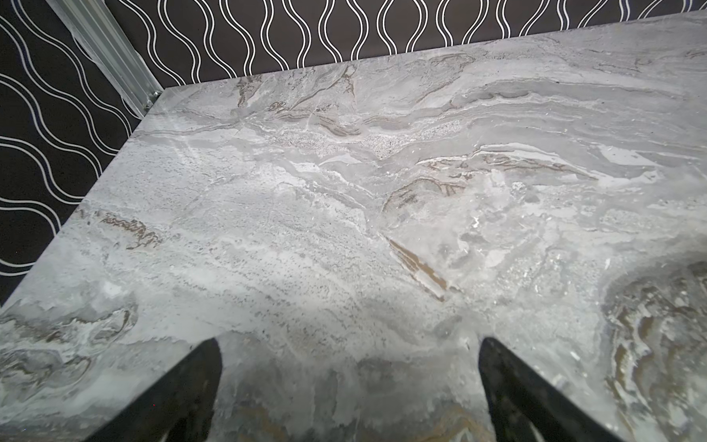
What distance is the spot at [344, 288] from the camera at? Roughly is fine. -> 168 mm
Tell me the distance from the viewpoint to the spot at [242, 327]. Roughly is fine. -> 162 mm
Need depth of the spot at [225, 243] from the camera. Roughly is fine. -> 198 mm
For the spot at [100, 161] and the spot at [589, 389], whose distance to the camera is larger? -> The spot at [100, 161]
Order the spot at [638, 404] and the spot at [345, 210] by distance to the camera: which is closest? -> The spot at [638, 404]
